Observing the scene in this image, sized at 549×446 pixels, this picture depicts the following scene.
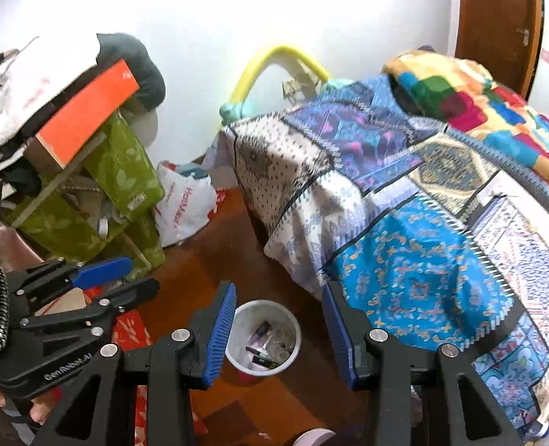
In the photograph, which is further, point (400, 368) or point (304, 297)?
point (304, 297)

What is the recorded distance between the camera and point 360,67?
51.31 inches

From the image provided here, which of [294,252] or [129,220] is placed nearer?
[294,252]

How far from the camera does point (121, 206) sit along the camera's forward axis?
55.1 cm

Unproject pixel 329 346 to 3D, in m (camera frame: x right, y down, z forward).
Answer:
(0.160, 0.357, 0.636)

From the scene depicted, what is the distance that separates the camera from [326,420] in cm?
50.4

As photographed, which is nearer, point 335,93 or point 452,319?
point 452,319

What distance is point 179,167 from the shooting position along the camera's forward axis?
1.024 metres

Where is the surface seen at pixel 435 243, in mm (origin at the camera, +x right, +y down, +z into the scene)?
(228, 28, 295)

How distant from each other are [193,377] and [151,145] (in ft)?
3.560

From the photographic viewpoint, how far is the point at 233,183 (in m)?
0.652

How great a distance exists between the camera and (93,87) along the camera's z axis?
13.22 inches

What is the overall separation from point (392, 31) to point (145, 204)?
188.0 centimetres

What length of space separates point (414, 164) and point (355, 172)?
128 millimetres

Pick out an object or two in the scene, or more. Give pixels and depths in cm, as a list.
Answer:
- blue patchwork quilt (411, 276): 29.9 cm
- collected trash (264, 349): 63.4 cm

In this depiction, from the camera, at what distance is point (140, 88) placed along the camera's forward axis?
0.634 meters

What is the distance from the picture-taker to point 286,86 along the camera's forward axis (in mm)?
1136

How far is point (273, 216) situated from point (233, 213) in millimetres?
571
